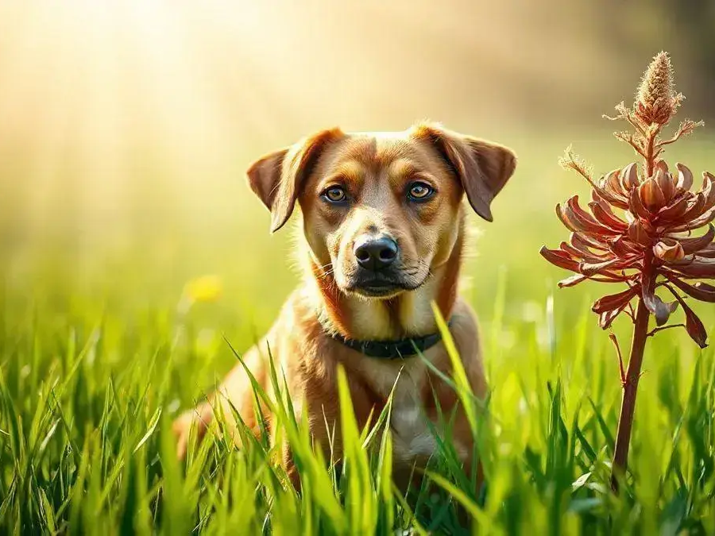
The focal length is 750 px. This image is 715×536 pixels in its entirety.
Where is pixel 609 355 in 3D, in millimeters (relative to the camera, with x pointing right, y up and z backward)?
(1467, -508, -4270)

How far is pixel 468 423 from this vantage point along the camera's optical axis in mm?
2945

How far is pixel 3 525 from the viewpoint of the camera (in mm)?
2366

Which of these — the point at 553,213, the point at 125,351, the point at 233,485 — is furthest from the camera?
the point at 553,213

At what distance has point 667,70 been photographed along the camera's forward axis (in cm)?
177

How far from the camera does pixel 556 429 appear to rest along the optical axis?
6.97ft

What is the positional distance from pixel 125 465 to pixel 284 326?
1240 millimetres

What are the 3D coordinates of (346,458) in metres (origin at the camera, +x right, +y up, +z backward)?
(-0.03, -0.54, -2.12)

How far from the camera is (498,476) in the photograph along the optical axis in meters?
1.75

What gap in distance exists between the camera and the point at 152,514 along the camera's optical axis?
2.54 metres

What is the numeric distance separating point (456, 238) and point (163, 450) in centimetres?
187

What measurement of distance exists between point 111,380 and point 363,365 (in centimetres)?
98

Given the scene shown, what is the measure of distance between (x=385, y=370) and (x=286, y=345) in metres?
0.45

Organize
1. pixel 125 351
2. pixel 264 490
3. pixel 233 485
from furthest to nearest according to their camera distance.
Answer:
1. pixel 125 351
2. pixel 264 490
3. pixel 233 485

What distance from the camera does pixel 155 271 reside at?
7.70 m

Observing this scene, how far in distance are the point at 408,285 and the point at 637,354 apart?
1.21 meters

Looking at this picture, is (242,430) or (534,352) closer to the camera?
(242,430)

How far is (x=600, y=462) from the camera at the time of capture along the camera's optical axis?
7.12ft

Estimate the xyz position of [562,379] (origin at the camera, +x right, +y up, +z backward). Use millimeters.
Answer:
(868, -470, -3112)

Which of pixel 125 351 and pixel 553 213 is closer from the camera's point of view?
pixel 125 351

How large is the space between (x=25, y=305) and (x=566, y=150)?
5.07m

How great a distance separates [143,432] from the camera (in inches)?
106
